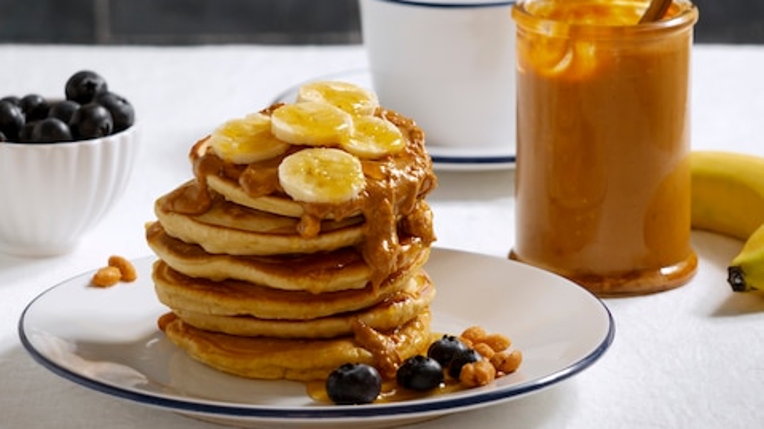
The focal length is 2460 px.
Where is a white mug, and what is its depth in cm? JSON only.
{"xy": [448, 47], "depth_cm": 106.3}
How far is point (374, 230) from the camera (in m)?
0.824
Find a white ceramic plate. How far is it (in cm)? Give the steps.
Location: (206, 393)
Opposite edges: (34, 354), (613, 335)
Size in pixels = √((613 - 34)² + (354 - 335)²) = 579 px
True size ≈ 19.9 cm
Depth = focal length · true size / size in pixels = 2460 · 19.9 / 579 = 84.5 cm
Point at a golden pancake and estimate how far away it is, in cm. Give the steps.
Location: (278, 267)
Opposite edges: (150, 247), (421, 263)
Size in pixels = √((421 - 150)² + (263 - 247)²) = 271 px
True size ≈ 9.1 cm
Depth = focal length · true size / size in pixels = 2460 · 9.1 / 271 = 82.6 cm
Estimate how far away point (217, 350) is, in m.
0.827
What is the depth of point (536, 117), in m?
0.928
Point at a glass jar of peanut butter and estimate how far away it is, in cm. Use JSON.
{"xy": [605, 139], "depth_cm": 91.0}
